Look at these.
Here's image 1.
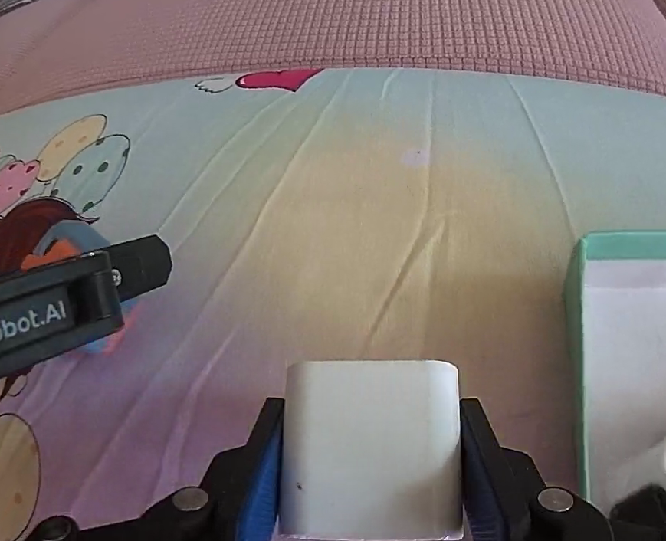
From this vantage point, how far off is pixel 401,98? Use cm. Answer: Pixel 401,98 sits about 23.2 cm away.
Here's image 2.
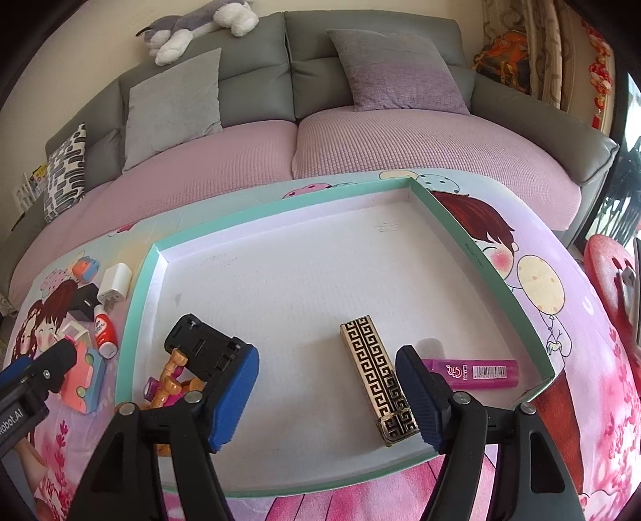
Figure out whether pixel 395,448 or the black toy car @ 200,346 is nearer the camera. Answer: Pixel 395,448 sits closer.
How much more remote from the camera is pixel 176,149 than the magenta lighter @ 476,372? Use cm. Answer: 44.8 cm.
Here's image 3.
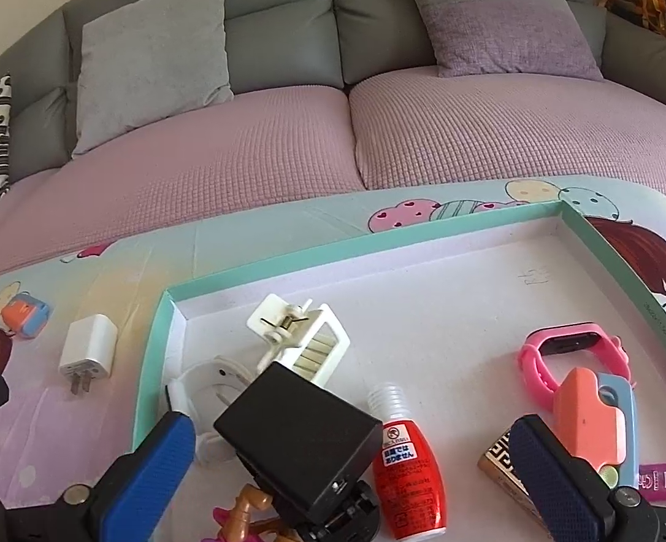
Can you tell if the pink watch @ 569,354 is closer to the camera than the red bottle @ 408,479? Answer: no
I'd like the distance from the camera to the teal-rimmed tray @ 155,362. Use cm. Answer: The depth is 20.0 cm.
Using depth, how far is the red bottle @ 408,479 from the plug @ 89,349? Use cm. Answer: About 22.1 cm, straight-line.
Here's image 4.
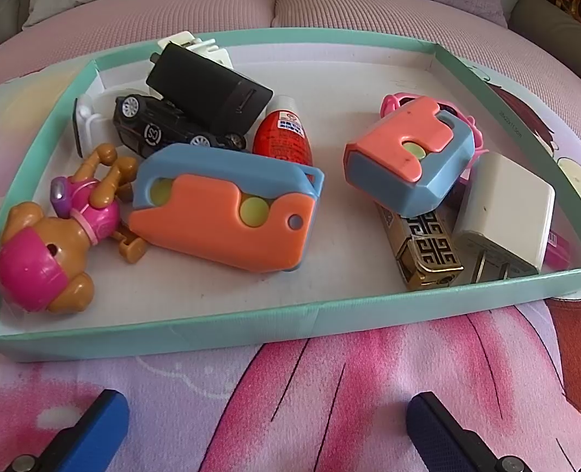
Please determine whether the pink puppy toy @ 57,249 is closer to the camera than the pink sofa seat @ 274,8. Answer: yes
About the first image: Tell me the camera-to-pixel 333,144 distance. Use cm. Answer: The depth is 21.9 cm.
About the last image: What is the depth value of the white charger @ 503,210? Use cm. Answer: 11.7 cm.
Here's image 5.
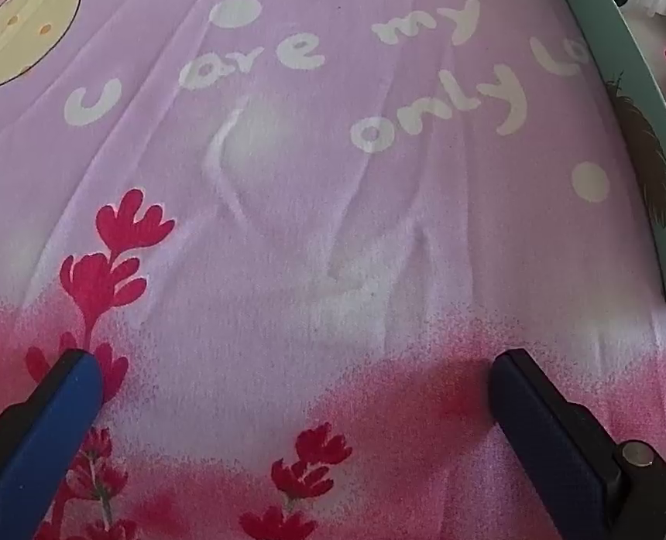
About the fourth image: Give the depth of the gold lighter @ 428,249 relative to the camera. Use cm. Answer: Close to 12.1 cm.
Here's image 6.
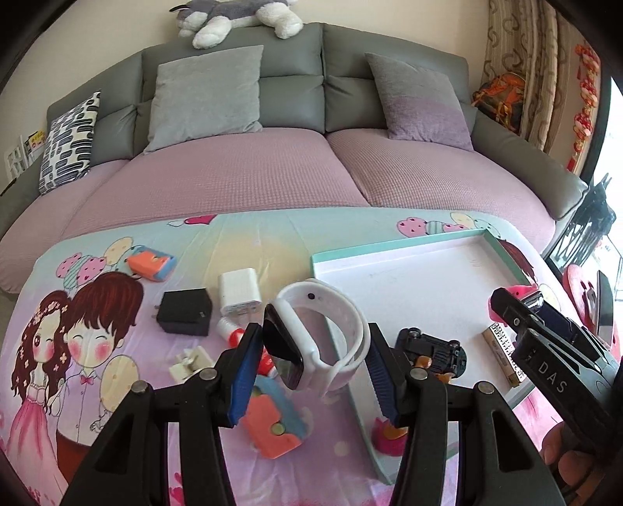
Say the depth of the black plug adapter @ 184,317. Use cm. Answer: Looks like 19.9 cm.
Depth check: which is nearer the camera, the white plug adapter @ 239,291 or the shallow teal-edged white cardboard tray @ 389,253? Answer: Pretty sure it's the white plug adapter.
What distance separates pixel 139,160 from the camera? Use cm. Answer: 54.7 cm from the camera.
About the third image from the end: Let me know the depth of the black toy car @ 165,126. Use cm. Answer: The camera is 13.4 cm from the black toy car @ 165,126.
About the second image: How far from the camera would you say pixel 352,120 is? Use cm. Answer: Pixel 352,120 sits about 51.3 cm away.
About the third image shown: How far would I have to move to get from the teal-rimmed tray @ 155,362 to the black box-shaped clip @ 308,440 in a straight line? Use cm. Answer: I'd say 12.5 cm.
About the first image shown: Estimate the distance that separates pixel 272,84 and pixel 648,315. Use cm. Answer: Best guess: 22.9 cm.
